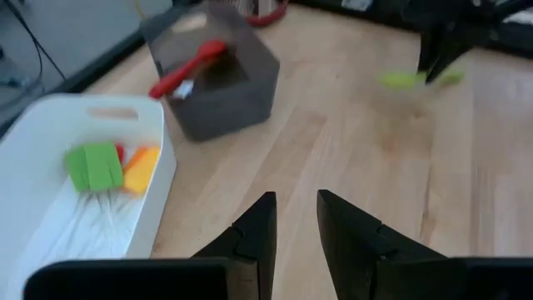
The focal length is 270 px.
If the red utensil located at [186, 68] were shoved sideways into the green spatula located at [94, 165], which side of the red utensil located at [186, 68] would take the hit, left or right, as the camera sees it?
Answer:
left
Which appears later when sweeping across the photo from right to left, the green spatula located at [94, 165] or the red utensil located at [186, 68]?
Answer:
the green spatula
